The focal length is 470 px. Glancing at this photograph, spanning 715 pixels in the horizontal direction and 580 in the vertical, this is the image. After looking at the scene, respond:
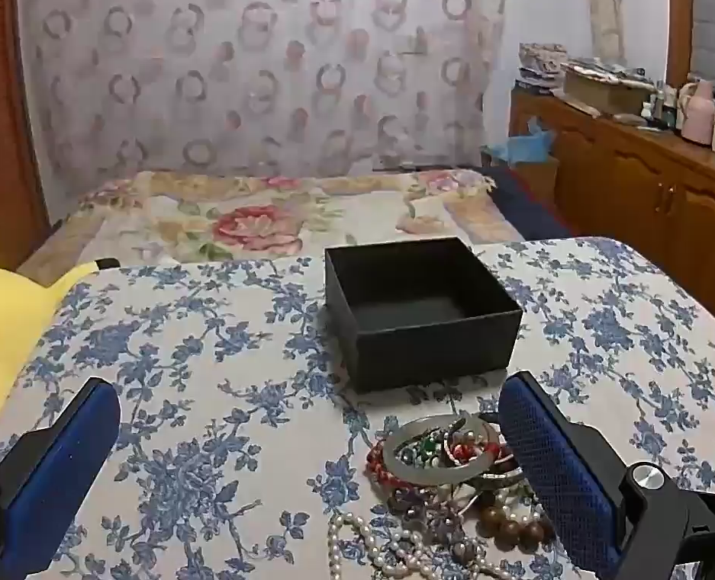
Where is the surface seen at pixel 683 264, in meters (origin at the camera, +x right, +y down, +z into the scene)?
(1.115, -0.056, 1.317)

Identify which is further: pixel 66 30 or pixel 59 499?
pixel 66 30

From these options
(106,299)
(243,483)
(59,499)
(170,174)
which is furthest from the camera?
(170,174)

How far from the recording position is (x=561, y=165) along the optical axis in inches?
76.36

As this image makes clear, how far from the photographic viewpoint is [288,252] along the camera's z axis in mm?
1125

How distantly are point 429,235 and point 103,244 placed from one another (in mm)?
843

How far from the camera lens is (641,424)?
30.4 centimetres

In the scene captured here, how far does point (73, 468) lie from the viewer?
7.9cm

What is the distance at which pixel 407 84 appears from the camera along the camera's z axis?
83.07 inches

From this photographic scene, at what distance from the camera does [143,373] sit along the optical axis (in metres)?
0.343

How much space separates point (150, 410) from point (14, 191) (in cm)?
109.1

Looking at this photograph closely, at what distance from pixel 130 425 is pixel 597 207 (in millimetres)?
1886

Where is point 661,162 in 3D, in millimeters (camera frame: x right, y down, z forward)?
(1085, -413, 1360)

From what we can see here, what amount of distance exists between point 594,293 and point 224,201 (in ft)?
3.846

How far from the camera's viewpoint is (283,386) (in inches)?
13.55

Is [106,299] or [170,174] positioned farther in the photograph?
[170,174]

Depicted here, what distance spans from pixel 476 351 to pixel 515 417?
243 mm

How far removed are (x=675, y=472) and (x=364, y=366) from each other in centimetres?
24.8

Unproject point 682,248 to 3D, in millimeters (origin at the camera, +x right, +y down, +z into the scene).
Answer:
(1110, -111, 1311)

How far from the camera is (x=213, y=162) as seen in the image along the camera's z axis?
6.967 ft

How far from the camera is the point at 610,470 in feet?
0.243

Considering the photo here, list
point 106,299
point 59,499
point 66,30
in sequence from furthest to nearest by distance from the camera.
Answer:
point 66,30 → point 106,299 → point 59,499

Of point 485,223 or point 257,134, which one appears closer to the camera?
point 485,223
